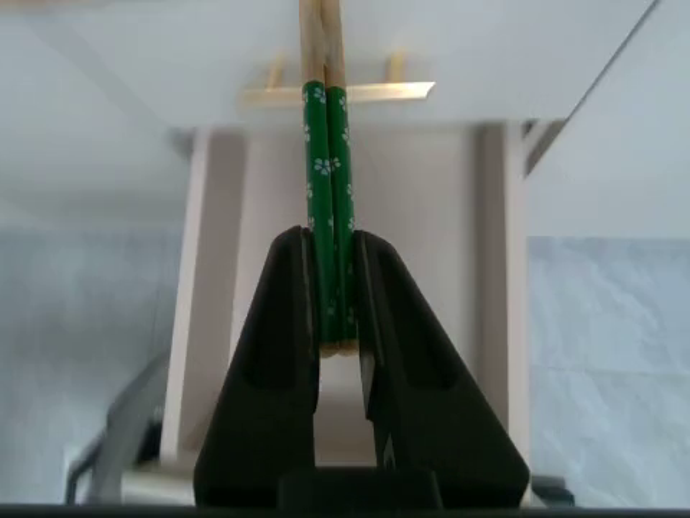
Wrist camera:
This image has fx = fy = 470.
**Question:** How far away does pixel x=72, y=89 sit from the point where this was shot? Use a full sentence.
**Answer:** The depth of pixel x=72, y=89 is 0.372 m.

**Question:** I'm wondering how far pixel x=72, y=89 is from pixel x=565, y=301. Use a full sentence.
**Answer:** Going straight from pixel x=565, y=301 to pixel x=72, y=89 covers 0.881 m.

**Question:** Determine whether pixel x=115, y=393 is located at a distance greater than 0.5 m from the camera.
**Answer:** Yes.

